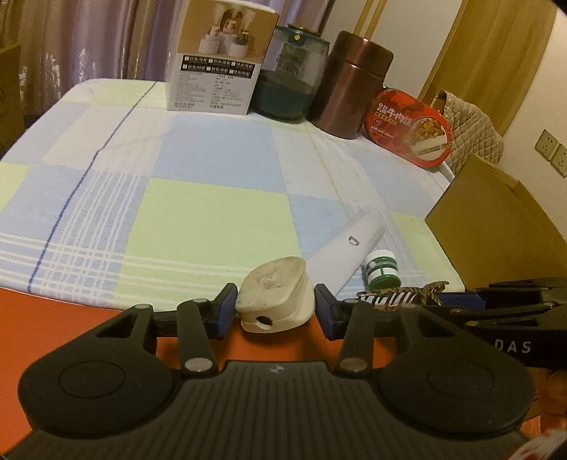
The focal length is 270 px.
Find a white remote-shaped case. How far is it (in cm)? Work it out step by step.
Location: (349, 248)
Edge pixels: (335, 236), (360, 265)
Size in pixels = √((360 − 335)² + (265 − 236)²) = 38 px
Actual size ≈ 3.6 cm
Distance from the camera = focal length × actual size ÷ size in pixels = 270 × 3.6 ÷ 38 = 25.6 cm
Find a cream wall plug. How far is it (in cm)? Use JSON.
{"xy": [275, 301], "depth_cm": 12.9}
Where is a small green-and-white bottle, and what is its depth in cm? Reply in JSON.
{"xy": [381, 271], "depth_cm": 21.3}
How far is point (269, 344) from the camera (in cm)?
16.9
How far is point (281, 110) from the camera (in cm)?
41.1
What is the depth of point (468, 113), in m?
0.533
